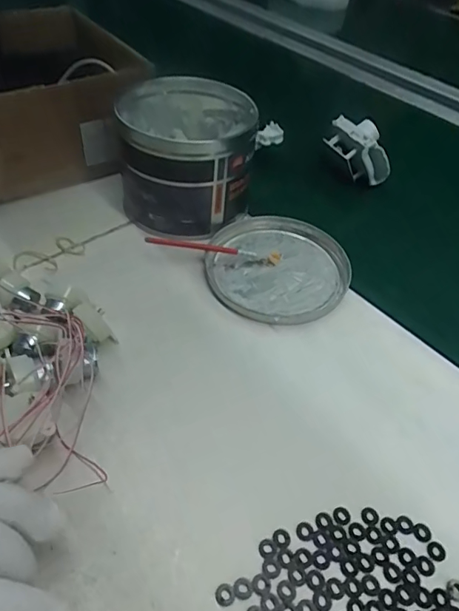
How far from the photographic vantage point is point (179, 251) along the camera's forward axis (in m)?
0.425

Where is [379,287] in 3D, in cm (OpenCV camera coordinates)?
(23.8, -2.9, 74.2)

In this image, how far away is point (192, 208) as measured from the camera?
0.427 meters

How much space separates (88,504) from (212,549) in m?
0.078

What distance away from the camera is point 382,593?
25.9 centimetres

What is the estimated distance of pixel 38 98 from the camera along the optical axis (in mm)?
417

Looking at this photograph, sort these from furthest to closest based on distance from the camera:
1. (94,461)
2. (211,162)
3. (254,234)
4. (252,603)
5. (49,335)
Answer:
(254,234) → (211,162) → (49,335) → (94,461) → (252,603)

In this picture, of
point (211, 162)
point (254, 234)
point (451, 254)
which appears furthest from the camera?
point (451, 254)

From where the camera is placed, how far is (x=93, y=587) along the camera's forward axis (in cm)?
25.0

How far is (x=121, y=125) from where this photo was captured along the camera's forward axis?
0.398 metres

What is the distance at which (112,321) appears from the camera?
372 mm

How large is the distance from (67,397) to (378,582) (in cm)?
22.4

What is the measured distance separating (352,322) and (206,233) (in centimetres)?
16.3

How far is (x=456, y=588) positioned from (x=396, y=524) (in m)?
0.042

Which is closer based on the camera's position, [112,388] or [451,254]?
[112,388]

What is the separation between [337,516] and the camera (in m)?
0.286

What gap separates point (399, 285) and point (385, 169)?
0.914ft

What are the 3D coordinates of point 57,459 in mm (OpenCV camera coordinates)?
(-108, 97, 294)

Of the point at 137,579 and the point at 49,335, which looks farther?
the point at 49,335

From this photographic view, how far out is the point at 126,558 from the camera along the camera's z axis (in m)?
0.262

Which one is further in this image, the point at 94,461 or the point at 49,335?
the point at 49,335

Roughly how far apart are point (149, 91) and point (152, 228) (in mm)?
136

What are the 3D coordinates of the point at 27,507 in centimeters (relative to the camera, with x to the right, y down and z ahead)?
(-10.1, 10.1, 23.4)
